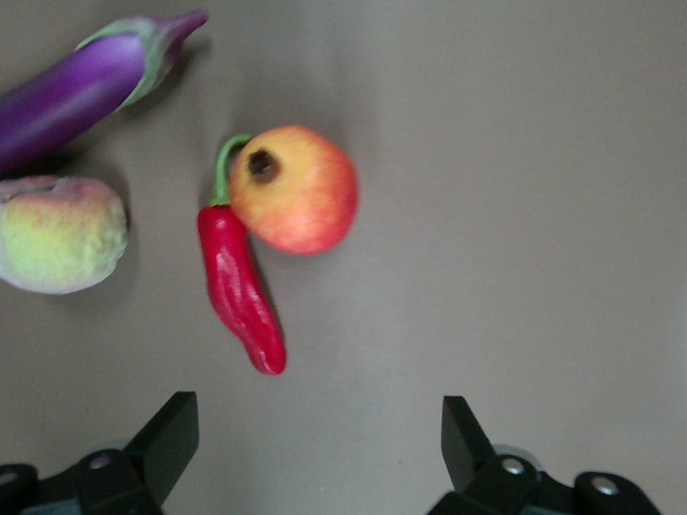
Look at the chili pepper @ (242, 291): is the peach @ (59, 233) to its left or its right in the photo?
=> left
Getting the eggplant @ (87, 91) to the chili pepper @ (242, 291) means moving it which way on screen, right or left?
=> right
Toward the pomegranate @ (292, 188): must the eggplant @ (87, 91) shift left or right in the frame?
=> right
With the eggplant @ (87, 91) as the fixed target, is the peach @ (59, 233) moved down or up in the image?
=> up
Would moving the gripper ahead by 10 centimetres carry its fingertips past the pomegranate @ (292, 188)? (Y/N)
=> Y
